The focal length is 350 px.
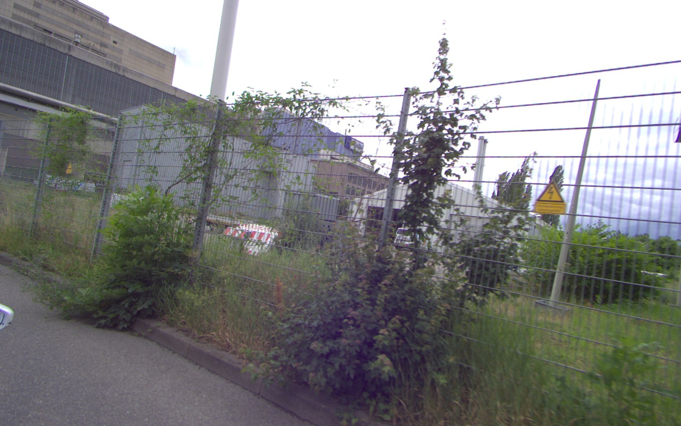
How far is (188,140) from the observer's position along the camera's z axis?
15.7ft

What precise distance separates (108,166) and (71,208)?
1.35m

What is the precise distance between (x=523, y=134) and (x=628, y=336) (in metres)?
5.89

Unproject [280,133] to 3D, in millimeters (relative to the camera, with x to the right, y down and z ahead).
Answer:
(-706, -976, 3993)

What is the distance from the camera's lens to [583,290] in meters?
10.8

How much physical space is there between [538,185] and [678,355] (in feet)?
15.6

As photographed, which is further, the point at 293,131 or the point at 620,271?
the point at 620,271

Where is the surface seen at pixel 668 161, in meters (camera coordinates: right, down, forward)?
(2.04, -0.37, 2.19)

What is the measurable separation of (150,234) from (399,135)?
306cm

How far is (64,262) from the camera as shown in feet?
18.1

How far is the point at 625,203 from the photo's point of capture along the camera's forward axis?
2.28 m

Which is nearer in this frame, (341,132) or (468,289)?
(468,289)

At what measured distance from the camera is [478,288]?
295 centimetres

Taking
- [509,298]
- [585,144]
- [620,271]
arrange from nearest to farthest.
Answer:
[585,144] → [509,298] → [620,271]

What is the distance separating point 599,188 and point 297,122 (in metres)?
2.91

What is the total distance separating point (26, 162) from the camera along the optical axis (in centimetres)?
738

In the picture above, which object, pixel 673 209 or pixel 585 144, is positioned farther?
pixel 585 144

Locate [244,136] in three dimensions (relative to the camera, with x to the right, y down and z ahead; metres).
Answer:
(-1.14, -0.97, 4.12)

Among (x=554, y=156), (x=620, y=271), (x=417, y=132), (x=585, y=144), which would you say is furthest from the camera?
(x=620, y=271)

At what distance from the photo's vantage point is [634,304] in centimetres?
1027

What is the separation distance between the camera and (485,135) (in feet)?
9.41

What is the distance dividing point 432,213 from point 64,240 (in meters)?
6.43

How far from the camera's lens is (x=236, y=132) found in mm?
4282
